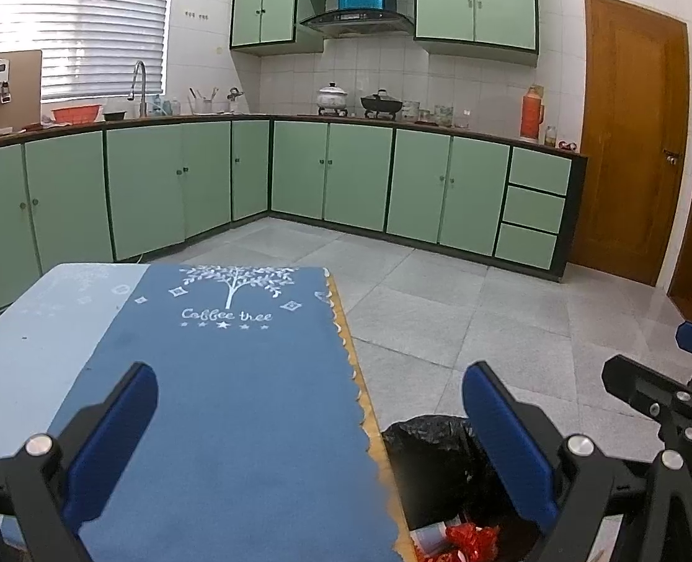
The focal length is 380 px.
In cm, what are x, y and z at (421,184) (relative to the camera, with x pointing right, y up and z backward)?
(47.9, 60.1, -231.0)

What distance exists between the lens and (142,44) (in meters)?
1.93

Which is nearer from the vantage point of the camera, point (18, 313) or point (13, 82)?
point (18, 313)

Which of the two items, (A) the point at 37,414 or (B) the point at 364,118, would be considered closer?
(A) the point at 37,414

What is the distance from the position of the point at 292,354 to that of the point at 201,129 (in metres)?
2.00

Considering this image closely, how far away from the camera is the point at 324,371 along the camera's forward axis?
441mm

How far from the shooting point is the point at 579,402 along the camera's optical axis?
44.95 inches

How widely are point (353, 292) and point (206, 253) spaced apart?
916mm

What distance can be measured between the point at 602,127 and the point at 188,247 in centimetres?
293.5

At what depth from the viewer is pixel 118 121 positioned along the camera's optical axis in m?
1.50

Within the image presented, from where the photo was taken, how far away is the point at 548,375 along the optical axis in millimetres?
1292

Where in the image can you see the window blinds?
[76,1]

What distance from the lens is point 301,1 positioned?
2.33m

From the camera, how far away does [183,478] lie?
0.895 ft

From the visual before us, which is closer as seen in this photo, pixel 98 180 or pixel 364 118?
pixel 98 180

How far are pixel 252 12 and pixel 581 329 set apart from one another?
3158 mm

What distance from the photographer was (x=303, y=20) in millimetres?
2406

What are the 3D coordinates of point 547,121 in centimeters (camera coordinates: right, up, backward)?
(145.8, 110.1, -226.9)
